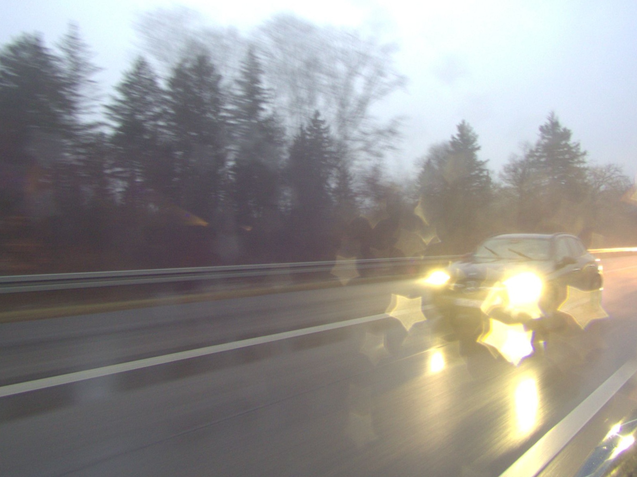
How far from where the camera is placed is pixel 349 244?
74.6ft

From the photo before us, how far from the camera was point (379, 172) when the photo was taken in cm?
4650

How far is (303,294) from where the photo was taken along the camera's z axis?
1045cm

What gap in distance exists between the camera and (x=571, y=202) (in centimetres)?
7701

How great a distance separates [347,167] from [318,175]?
11.4 feet

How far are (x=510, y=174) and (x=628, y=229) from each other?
18.5 metres

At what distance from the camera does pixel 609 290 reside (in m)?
10.4

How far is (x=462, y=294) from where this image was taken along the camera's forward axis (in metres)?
7.03

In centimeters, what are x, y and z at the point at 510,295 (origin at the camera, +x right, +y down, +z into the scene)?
(303, 86, 650)

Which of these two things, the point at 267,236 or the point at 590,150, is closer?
the point at 267,236

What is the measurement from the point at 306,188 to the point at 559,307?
34440mm

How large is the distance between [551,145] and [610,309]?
82847 mm

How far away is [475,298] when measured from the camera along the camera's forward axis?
6908 mm

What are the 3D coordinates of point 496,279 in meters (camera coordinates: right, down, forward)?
(2.90, 0.65, 6.68)

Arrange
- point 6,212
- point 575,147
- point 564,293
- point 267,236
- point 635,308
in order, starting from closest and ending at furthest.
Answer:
point 564,293, point 635,308, point 6,212, point 267,236, point 575,147

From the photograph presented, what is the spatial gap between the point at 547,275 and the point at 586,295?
1.95 meters

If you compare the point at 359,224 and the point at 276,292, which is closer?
the point at 276,292

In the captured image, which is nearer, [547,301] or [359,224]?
[547,301]

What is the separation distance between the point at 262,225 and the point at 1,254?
1861cm

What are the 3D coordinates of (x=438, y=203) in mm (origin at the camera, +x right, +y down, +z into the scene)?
(8656, -2471, 29406)

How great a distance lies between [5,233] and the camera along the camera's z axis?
1063 inches

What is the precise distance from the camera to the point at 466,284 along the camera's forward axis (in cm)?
718

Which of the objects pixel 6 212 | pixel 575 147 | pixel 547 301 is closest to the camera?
pixel 547 301
